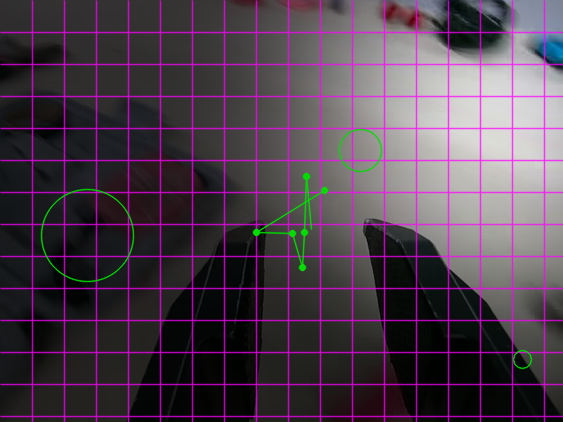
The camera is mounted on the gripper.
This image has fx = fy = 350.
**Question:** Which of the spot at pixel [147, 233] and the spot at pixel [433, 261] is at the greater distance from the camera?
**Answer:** My answer is the spot at pixel [147, 233].

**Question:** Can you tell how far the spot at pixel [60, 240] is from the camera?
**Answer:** Approximately 193 mm.

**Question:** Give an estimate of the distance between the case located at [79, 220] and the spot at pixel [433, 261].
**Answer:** The distance is about 206 mm.

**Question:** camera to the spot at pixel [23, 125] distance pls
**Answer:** Its depth is about 256 mm.

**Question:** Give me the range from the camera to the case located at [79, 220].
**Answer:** 208 mm, roughly.

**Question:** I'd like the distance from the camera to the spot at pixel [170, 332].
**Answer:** Approximately 60 mm.

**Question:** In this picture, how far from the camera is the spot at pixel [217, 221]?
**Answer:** It's 219 mm away.

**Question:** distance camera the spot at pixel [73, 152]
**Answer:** Estimated at 253 mm.

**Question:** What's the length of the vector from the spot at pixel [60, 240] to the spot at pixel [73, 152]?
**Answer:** I'd say 90 mm.

